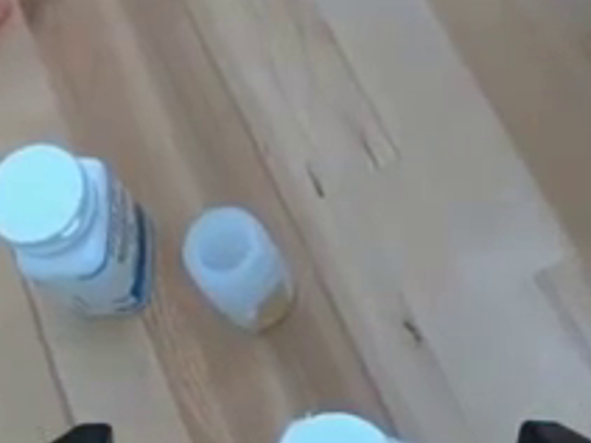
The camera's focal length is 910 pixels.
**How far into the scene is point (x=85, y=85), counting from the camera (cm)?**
44.2 centimeters.

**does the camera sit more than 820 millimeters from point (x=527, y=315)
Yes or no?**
No.

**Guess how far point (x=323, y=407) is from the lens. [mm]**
368 millimeters.

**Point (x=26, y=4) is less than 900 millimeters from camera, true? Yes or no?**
Yes.

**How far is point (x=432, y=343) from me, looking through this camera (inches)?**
14.6 inches.

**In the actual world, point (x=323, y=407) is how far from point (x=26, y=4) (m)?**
0.258 meters.

